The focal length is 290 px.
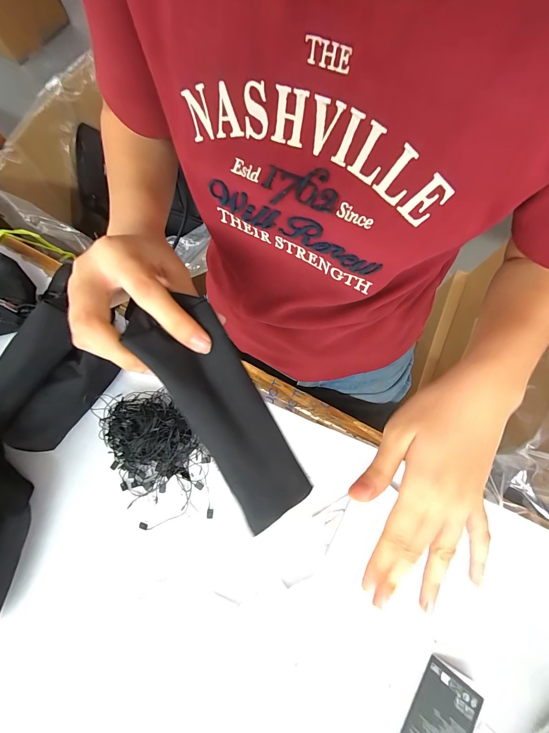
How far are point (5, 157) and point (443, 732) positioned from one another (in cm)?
125.6

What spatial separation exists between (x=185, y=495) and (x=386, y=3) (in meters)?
0.42

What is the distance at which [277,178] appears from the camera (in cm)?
20.9

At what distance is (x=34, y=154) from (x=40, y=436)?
0.82 metres

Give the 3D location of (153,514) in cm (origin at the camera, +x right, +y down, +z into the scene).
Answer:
(-14.8, 18.0, 36.0)

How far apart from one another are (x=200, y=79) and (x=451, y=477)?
300mm

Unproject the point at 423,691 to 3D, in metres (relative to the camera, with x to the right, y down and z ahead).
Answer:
(0.163, 0.355, 0.322)

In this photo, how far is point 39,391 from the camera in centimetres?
34.8

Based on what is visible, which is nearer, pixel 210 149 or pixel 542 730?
pixel 210 149

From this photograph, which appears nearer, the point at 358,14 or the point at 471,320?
the point at 358,14

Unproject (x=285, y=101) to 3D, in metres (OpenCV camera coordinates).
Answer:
(0.007, -0.163, 0.182)

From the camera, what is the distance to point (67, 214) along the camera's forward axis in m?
0.89

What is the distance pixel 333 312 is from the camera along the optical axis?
291 millimetres

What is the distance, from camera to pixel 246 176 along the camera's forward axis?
0.716 ft

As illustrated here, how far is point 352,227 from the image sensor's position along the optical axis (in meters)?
0.21

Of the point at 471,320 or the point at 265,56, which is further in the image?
the point at 471,320

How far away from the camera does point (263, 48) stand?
0.545ft

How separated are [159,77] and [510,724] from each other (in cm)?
68.1

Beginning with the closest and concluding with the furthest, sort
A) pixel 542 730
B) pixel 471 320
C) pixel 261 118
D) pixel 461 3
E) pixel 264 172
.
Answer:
pixel 461 3
pixel 261 118
pixel 264 172
pixel 542 730
pixel 471 320

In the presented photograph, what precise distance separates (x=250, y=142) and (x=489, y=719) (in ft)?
1.97

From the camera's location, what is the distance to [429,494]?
0.631ft

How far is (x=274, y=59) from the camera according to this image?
0.17 m

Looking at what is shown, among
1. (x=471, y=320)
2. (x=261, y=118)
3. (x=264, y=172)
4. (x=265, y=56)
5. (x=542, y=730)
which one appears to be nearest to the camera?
(x=265, y=56)
